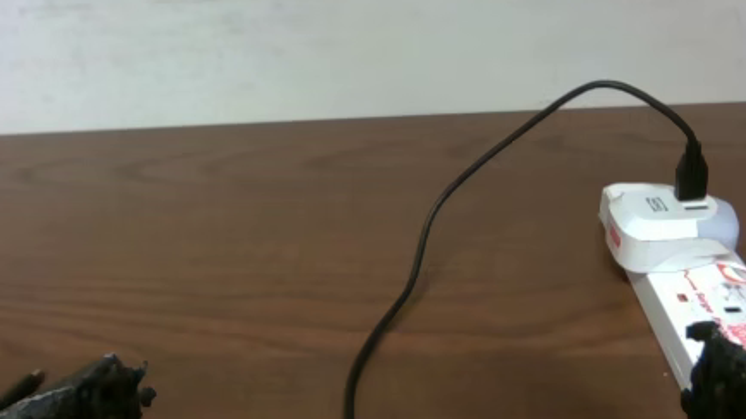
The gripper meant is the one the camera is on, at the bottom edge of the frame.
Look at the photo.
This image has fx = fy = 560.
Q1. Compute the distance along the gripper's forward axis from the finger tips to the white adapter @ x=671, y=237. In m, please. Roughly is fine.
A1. Still 0.21 meters.

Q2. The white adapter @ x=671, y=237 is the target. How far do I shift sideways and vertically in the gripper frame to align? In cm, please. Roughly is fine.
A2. The gripper should go 16 centimeters to the right and 8 centimeters down.

